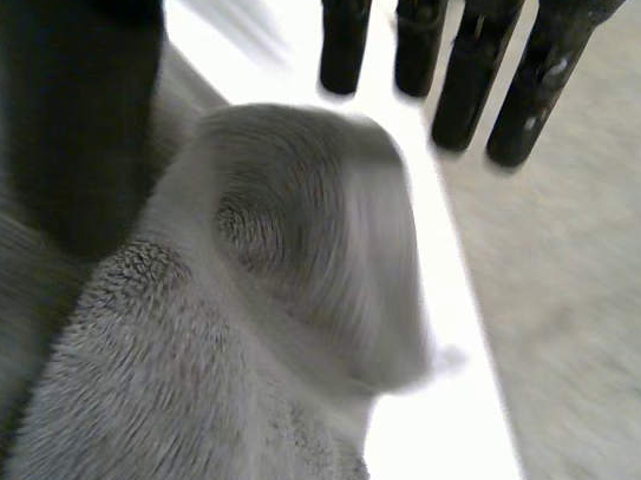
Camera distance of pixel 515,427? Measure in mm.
614

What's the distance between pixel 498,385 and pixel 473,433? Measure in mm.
143

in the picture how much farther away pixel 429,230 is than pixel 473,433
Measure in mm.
109

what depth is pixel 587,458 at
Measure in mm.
563

